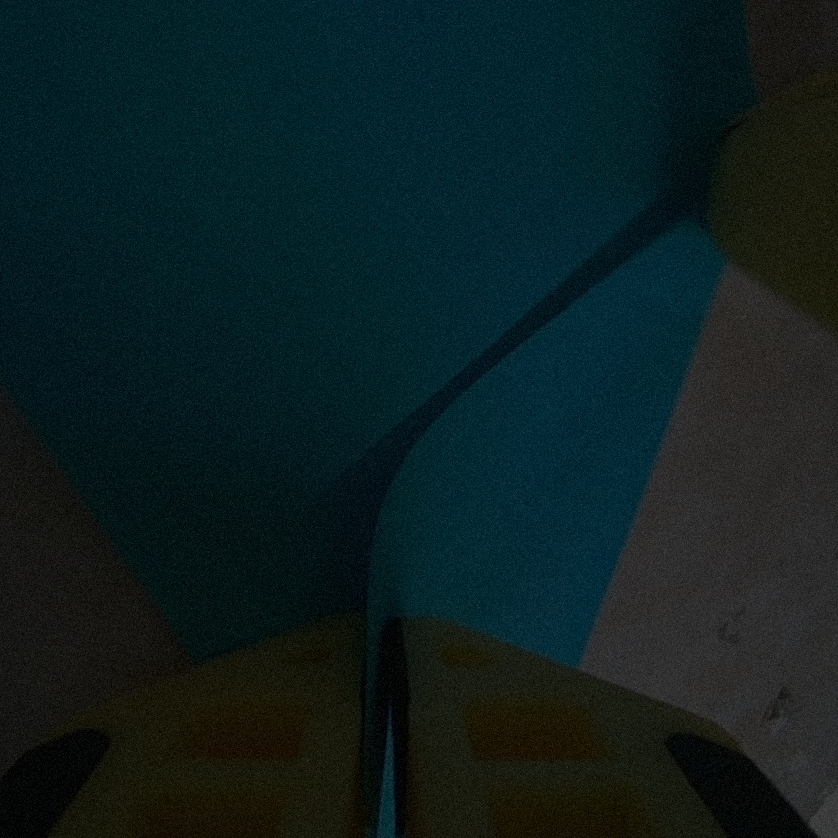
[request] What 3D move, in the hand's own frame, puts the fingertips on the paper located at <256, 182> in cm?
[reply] 1.2 cm left / 5.6 cm up / 0.1 cm forward
